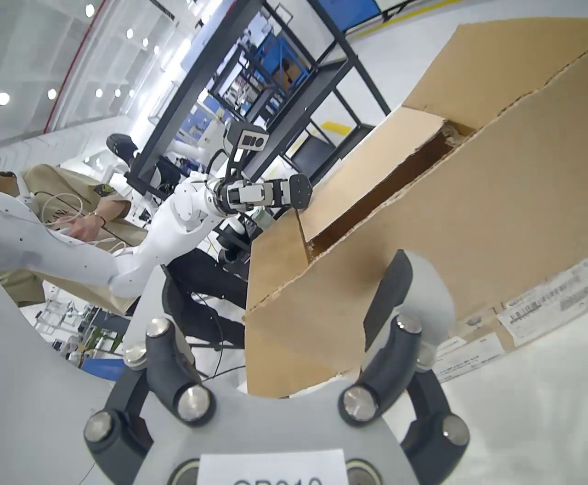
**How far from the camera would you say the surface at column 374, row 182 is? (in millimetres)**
290 mm.

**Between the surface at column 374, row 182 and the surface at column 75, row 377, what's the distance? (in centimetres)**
56.4 cm.

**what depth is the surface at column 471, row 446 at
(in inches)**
8.6 in.

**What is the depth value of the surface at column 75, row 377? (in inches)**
13.6 in.

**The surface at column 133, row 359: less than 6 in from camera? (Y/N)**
Y.

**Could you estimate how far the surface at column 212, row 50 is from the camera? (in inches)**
24.0 in.

